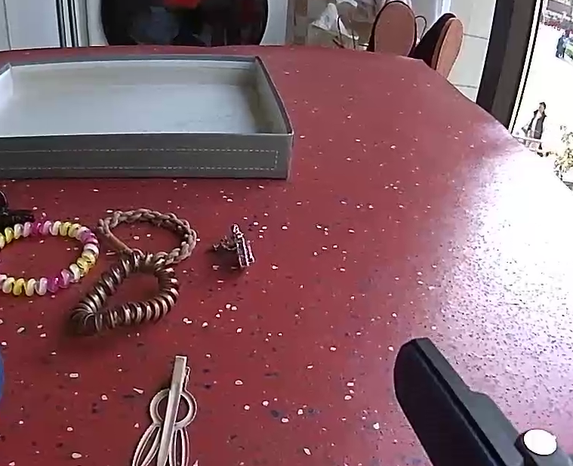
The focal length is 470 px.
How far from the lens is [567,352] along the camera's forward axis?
23.4cm

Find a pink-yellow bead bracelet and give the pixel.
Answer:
(40, 257)

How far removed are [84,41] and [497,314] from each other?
1.370m

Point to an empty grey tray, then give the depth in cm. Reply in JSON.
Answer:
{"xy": [104, 157], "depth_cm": 31.2}

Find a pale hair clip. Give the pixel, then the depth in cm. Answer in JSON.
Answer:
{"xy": [168, 421], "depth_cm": 17.6}

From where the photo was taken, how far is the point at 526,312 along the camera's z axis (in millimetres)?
259

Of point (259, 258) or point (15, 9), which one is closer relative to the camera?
point (259, 258)

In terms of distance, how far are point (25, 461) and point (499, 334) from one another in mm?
245

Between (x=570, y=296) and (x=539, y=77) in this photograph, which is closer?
(x=570, y=296)

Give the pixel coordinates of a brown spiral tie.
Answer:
[123, 300]

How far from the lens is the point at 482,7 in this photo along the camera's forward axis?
136.3cm

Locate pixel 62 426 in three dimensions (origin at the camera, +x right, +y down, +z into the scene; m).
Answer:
(-0.090, 0.083, 0.166)

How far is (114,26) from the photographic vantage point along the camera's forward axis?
1.221 meters

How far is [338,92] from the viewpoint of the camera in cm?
52.4

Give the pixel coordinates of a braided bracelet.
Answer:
(149, 229)

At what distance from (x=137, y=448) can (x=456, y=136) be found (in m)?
0.423

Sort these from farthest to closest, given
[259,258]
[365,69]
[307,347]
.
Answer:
[365,69] → [259,258] → [307,347]

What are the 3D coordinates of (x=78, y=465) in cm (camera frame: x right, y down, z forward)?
(-7.8, 9.4, 15.4)

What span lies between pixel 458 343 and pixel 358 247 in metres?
0.091

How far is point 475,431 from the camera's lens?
0.078 meters

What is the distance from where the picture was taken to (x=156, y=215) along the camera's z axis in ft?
0.933

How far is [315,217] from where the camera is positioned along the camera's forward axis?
31.4 centimetres
